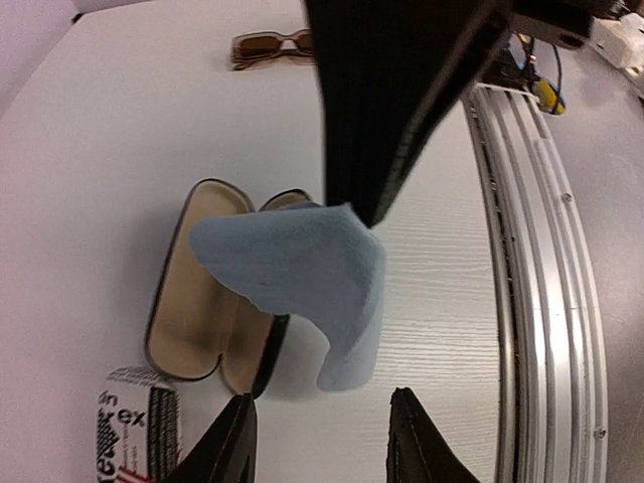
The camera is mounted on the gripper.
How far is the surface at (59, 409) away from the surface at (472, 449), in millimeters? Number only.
352

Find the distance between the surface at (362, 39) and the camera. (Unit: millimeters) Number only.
61

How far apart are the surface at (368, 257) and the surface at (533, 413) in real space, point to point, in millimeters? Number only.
253

